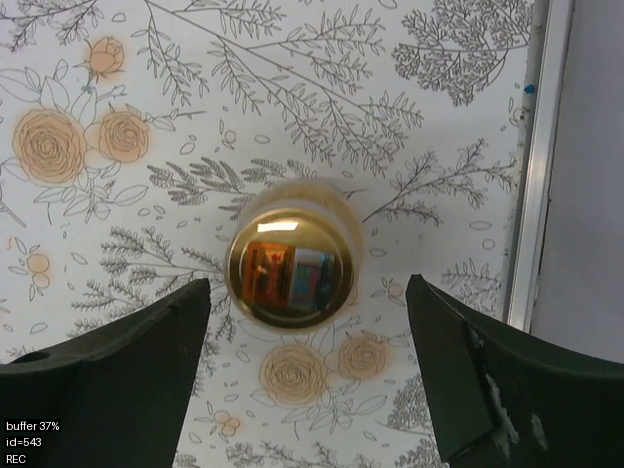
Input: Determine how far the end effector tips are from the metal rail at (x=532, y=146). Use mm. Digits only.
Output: 141
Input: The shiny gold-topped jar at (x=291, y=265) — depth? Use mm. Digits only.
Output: 109
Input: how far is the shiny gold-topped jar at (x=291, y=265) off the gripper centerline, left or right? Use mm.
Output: left by 5
